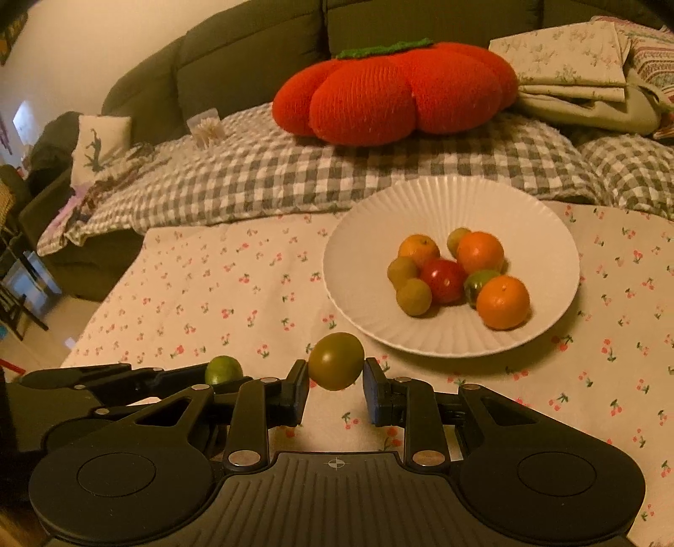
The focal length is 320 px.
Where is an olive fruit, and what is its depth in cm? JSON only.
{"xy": [338, 356], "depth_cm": 13.6}
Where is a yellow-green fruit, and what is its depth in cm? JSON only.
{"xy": [415, 297], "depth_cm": 21.1}
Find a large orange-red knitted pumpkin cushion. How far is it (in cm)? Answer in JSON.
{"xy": [445, 88], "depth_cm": 27.6}
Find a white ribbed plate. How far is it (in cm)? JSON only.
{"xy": [431, 205], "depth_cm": 29.9}
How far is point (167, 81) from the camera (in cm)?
84.5
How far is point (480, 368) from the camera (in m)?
0.20
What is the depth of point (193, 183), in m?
0.45
